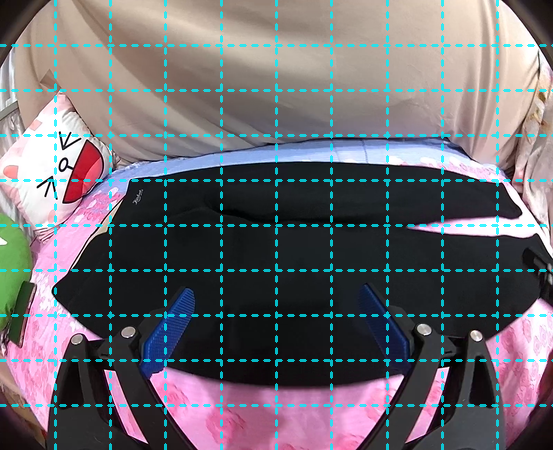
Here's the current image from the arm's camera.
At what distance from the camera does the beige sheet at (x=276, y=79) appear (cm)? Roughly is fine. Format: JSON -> {"result_cm": 29}
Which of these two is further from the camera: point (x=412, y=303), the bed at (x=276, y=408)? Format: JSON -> {"result": "point (x=412, y=303)"}
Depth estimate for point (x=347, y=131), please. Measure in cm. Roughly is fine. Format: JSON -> {"result_cm": 41}
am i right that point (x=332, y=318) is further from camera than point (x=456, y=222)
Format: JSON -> {"result": false}
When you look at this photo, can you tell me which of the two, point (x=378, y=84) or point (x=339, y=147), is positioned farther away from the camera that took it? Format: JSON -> {"result": "point (x=339, y=147)"}
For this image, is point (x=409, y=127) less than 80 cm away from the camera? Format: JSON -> {"result": true}
